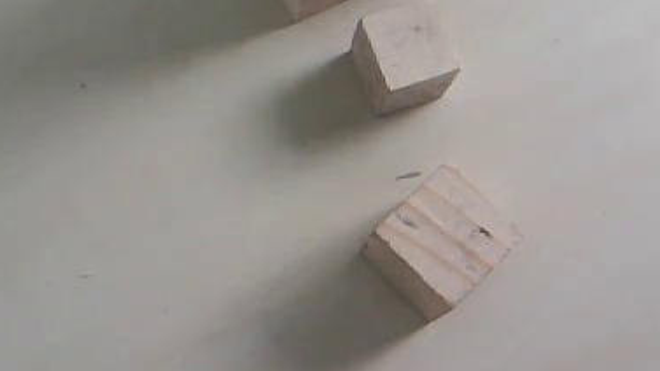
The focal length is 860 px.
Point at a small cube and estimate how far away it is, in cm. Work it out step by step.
Pixel: (438, 245)
Endpoints: (396, 287), (485, 198)
Apparent span = sqrt((485 - 396)**2 + (287 - 198)**2) = 126 px
True span ~ 6.1 cm
Distance from the camera = focal length * true span / apparent span = 860 * 6.1 / 126 = 41.6 cm
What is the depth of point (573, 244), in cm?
44.4
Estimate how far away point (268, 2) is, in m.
0.449
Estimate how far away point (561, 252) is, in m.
0.442
